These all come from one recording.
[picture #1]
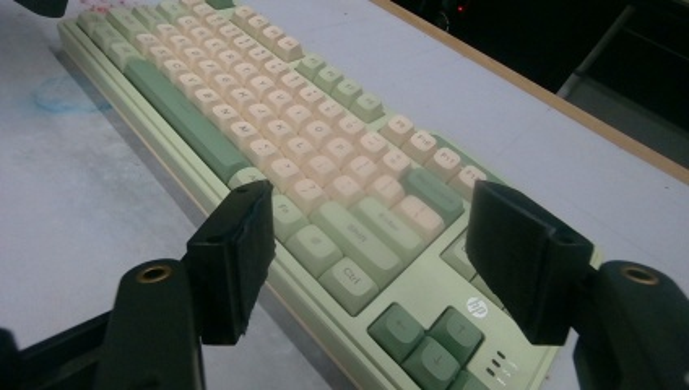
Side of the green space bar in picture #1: left.
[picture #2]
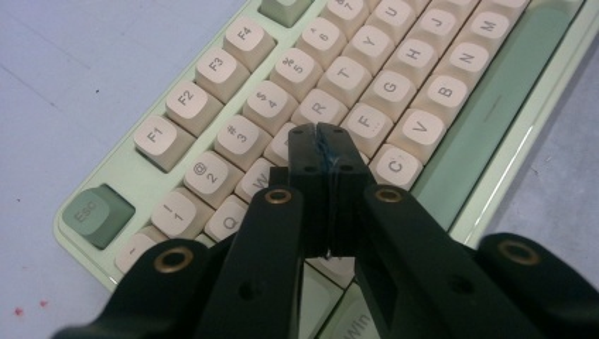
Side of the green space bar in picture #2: right.
